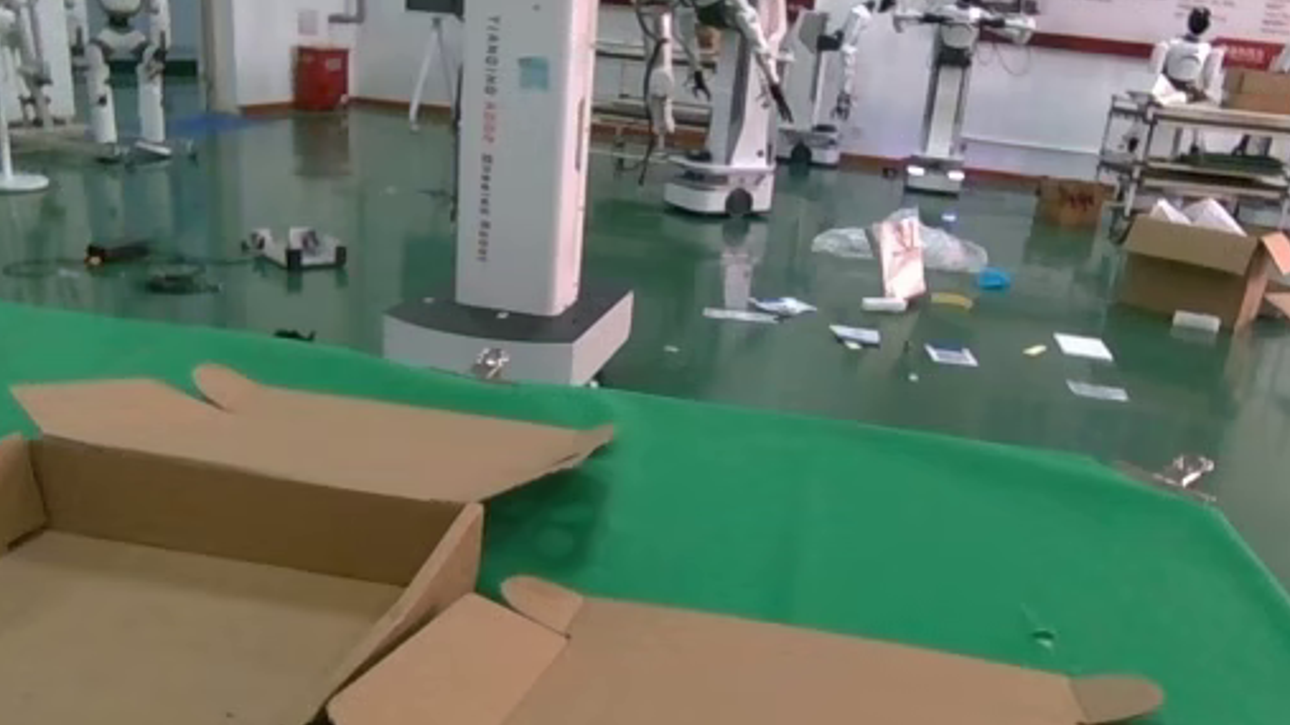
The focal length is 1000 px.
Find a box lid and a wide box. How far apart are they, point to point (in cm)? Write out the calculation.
Box lid: pixel (357, 428), depth: about 66.3 cm
Wide box: pixel (1250, 87), depth: about 564.8 cm
Difference in the image plane: about 379.0 cm
Depth difference = 564.8 - 66.3 = 498.5 cm
Distance = sqrt(difference in the image plane^2 + depth difference^2) = sqrt(379.0^2 + 498.5^2) = 626.2 cm
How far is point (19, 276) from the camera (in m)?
3.487
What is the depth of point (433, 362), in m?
2.470
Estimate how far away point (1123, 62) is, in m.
6.256
